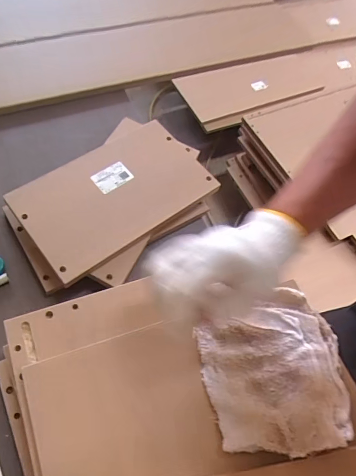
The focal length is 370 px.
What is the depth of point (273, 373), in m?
0.36
